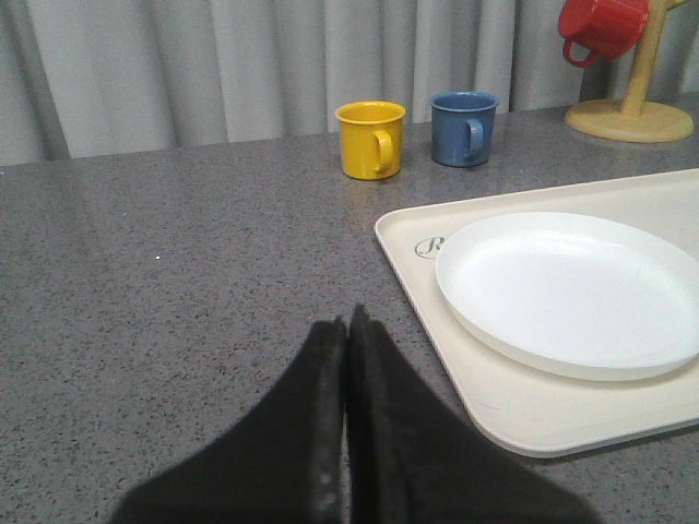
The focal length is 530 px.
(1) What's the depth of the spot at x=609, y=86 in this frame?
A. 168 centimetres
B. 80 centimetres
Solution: B.
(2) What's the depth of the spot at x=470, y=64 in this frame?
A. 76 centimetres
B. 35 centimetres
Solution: A.
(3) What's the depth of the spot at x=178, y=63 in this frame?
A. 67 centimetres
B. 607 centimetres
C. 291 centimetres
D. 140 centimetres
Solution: A.
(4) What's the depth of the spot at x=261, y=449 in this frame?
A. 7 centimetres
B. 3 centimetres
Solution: A.
